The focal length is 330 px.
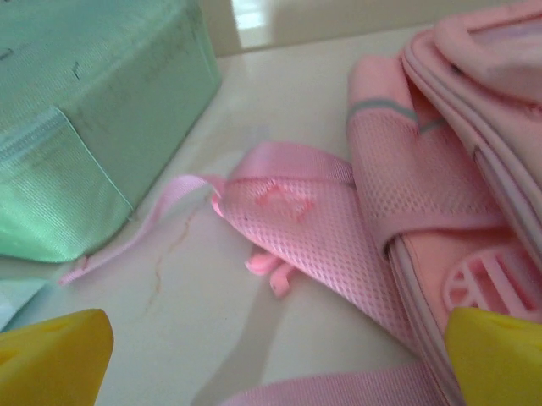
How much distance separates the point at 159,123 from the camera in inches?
10.31

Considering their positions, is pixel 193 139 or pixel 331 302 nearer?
pixel 331 302

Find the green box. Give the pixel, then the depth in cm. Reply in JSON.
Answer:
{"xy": [94, 101], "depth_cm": 20.4}

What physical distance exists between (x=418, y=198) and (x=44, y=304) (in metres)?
0.22

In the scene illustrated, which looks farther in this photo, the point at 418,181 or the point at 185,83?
the point at 185,83

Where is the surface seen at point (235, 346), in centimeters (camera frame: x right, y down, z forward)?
(-1.7, 7.1, 16.1)

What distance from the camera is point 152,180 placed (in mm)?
255

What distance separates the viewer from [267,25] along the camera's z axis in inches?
16.09

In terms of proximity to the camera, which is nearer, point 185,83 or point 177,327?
point 177,327

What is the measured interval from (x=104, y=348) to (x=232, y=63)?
36.1cm

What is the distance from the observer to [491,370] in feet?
0.25

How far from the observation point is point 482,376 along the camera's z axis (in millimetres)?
79

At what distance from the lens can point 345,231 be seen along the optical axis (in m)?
0.18

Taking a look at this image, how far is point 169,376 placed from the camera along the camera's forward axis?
15.6 centimetres

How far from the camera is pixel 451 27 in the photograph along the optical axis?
0.21m

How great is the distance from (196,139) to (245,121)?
46 mm

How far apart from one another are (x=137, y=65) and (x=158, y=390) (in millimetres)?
208

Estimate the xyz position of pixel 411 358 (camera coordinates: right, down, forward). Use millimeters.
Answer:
(61, 69, 145)
